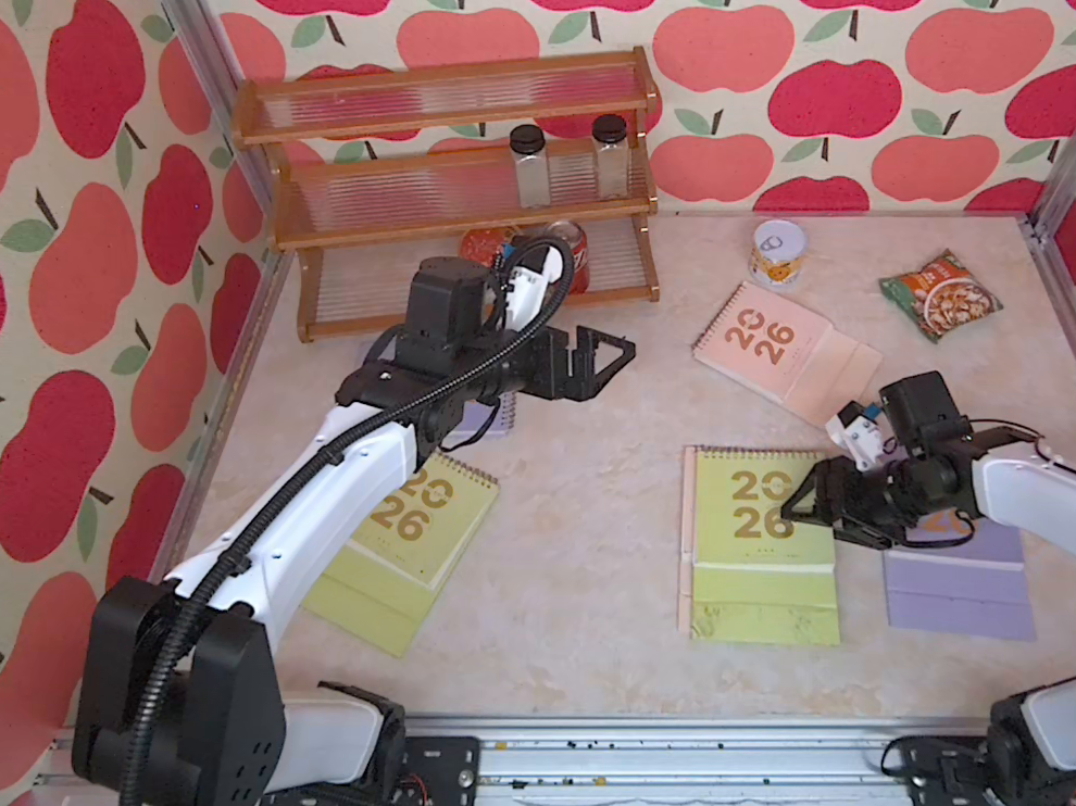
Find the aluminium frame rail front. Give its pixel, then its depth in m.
(566, 786), 0.765 m
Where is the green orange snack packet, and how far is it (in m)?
(941, 297), 1.093 m
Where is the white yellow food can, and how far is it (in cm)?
(778, 246), 111.3 cm
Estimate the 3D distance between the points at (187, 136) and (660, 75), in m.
0.61
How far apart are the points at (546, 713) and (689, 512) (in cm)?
25.5
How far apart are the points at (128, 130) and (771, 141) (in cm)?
81.9
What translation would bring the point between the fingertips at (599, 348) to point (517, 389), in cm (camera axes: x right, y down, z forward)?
-7.1, 3.1, -8.9
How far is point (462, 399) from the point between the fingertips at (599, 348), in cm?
20.2
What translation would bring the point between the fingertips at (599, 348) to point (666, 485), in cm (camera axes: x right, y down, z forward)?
7.7, 17.4, 14.0
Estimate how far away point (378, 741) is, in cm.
64.6
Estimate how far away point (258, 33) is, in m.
1.02
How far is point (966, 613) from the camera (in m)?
0.86
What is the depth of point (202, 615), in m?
0.42
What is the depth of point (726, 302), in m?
1.12
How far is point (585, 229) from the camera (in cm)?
106.0
